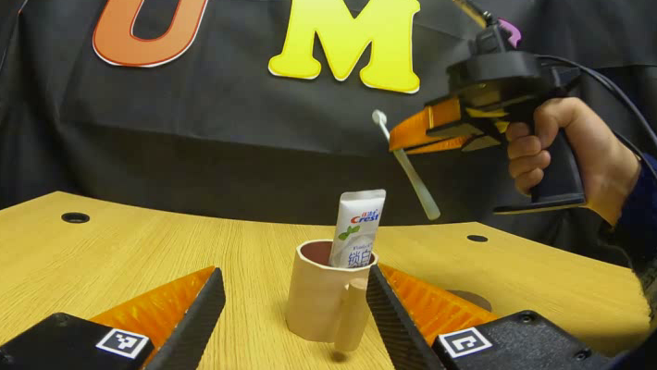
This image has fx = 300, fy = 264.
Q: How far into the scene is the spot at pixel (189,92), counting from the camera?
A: About 50.1 cm.
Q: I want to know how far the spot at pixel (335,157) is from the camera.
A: About 59.8 cm.
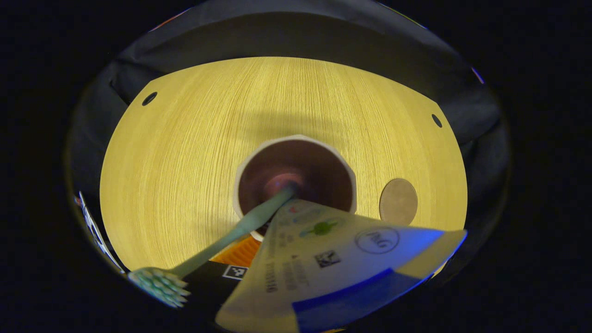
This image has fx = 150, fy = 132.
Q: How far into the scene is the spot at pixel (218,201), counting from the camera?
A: About 29.9 cm.
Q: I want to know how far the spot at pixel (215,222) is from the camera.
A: About 28.3 cm.
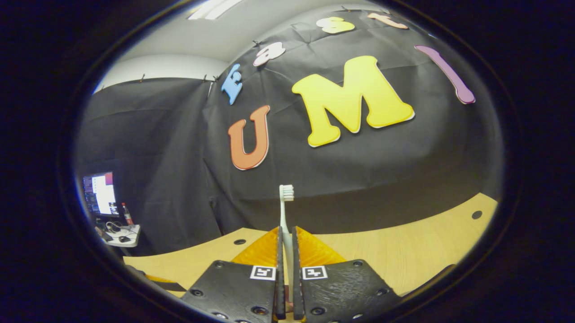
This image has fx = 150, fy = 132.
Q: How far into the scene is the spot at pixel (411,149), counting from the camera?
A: About 27.4 cm.
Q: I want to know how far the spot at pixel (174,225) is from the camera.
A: About 49.5 cm.
